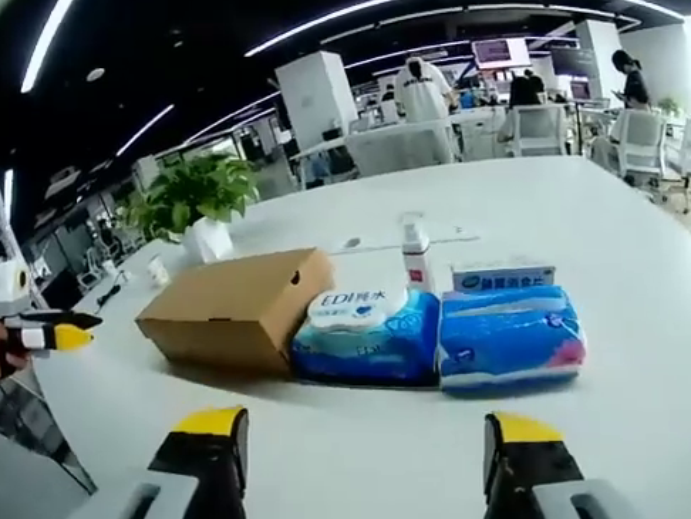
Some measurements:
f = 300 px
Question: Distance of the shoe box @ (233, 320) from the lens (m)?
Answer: 0.299 m

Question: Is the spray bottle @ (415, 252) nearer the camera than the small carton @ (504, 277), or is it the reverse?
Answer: the small carton

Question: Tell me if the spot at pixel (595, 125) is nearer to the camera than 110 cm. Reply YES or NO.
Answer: NO

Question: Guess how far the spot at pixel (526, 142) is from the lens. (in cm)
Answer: 197.7 cm

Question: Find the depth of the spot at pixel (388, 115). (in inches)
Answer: 194.4 in

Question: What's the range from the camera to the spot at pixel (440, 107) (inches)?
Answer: 92.6 in

